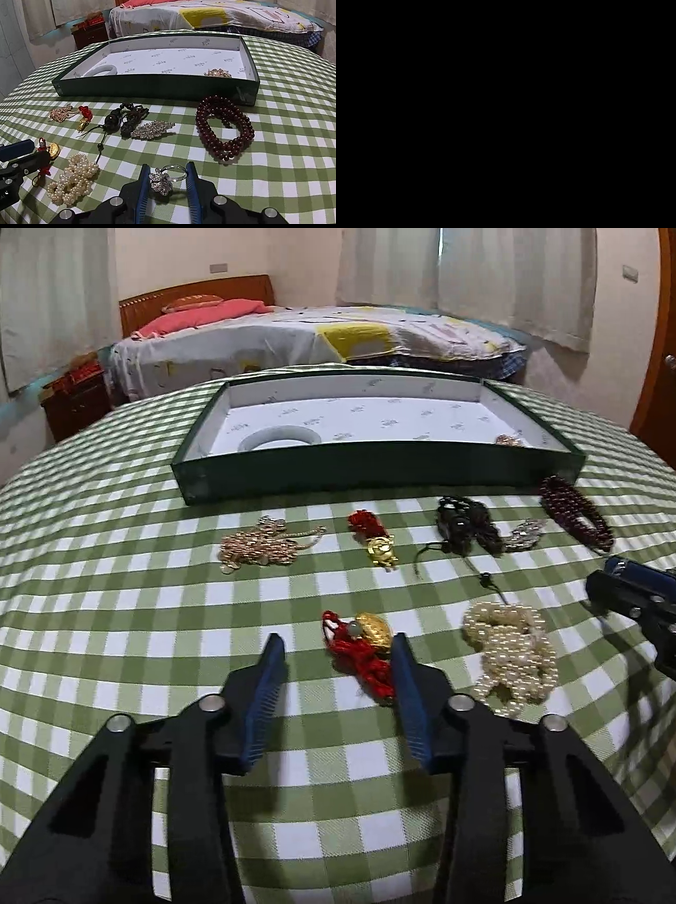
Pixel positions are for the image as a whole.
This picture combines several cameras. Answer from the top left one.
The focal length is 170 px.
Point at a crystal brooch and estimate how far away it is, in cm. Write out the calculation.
Position in the image: (151, 128)
Edges: (130, 135), (175, 125)
Size in the image = √((175 - 130)² + (135 - 125)²) = 46 px
Real size ≈ 4.6 cm
Depth = focal length × real size / size in the image = 170 × 4.6 / 46 = 17.0 cm
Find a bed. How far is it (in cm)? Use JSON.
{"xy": [214, 12], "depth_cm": 55.0}
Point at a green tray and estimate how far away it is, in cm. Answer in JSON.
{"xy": [145, 89], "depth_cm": 20.7}
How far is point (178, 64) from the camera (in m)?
0.284
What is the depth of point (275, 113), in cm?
16.9
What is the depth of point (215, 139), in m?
0.142
